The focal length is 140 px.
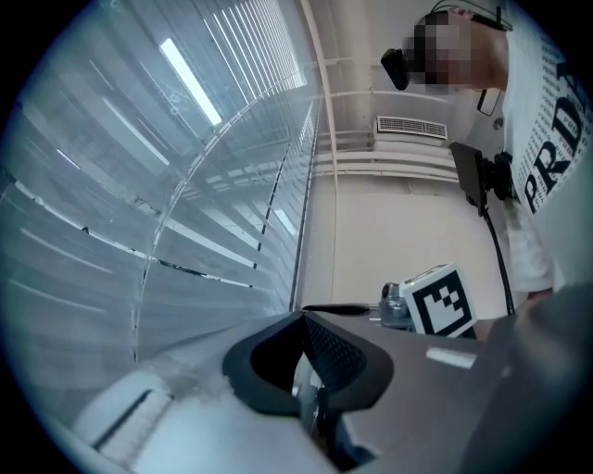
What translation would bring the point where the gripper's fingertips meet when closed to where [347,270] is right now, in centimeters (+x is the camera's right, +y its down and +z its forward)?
(48.2, 28.0, 124.6)

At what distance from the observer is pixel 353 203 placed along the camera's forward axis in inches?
66.42

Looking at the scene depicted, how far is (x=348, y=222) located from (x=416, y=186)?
130.7 centimetres

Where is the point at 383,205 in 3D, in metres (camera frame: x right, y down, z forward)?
(1.068, -0.423, 1.611)

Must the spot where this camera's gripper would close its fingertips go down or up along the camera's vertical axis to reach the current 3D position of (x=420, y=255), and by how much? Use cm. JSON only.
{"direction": "down", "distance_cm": 14.7}

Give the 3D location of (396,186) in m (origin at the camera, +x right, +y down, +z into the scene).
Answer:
(1.382, -0.740, 1.707)

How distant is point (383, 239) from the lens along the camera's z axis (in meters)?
1.43

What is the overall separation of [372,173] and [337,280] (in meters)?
1.34

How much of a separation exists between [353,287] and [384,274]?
361 mm

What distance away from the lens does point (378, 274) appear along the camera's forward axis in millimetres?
1289

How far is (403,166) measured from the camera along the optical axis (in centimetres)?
136.6

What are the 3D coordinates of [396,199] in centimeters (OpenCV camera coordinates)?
(128.5, -51.5, 161.6)

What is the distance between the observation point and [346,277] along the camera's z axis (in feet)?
4.36

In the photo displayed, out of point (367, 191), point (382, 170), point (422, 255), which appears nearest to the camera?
point (422, 255)

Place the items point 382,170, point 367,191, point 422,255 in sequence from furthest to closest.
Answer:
point 367,191
point 382,170
point 422,255

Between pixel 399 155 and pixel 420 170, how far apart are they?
0.39 meters

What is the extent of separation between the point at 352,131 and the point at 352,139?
0.348 feet

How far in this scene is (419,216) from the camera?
1.46m

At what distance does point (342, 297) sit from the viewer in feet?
4.12

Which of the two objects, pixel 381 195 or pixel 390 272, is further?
pixel 381 195

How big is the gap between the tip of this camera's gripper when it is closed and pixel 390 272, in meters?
1.52

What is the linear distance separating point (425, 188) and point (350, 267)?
1.75 m

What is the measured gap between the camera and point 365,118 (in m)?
1.39

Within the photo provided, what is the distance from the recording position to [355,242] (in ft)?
4.82

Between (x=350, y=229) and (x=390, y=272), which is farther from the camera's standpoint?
(x=350, y=229)
